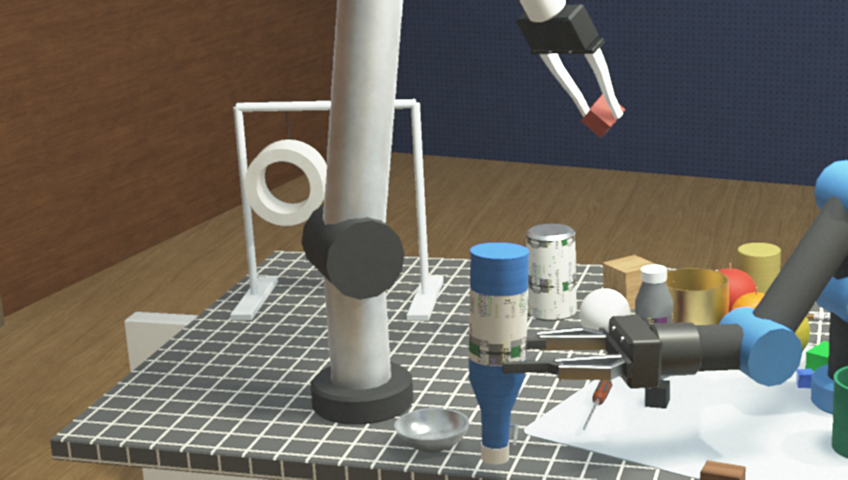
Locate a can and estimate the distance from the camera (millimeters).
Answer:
[551,272], 1970 millimeters

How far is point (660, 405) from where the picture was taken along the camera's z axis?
1.702m

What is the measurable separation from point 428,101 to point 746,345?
426.2cm

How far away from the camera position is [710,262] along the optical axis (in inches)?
172.67

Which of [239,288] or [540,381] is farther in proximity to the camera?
[239,288]

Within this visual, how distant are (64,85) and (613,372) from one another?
10.549 feet

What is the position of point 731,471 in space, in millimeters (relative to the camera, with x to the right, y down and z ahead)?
(317, 239, 1501)

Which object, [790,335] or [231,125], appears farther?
[231,125]

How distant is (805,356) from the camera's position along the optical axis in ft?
6.001

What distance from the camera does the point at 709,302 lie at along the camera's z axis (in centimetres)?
180.6

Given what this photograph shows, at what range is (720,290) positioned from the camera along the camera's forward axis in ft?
5.936

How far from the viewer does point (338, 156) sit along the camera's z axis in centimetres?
164.6

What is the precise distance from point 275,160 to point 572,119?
3548 mm

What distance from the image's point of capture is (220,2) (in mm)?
5024

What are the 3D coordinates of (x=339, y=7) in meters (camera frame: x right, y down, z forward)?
(-0.094, -0.258, 1.616)

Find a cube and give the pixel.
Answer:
(658,395)

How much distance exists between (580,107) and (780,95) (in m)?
3.458

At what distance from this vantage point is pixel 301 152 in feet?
6.588

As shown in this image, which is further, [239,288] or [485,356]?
[239,288]
